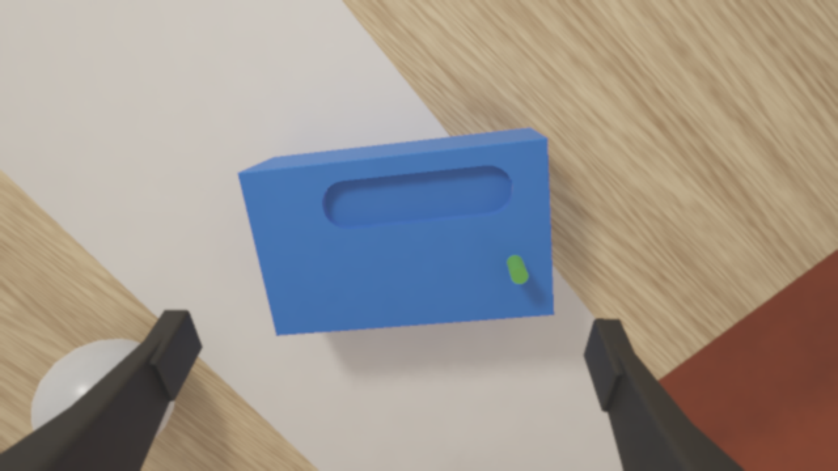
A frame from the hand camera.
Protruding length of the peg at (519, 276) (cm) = 1.6 cm
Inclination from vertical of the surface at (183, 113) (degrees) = 90°
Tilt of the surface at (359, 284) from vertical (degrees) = 90°
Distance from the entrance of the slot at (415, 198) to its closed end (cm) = 0.5 cm
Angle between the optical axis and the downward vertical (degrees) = 19°
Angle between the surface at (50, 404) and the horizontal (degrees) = 36°
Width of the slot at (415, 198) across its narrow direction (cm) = 2.2 cm
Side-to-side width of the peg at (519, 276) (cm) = 0.7 cm
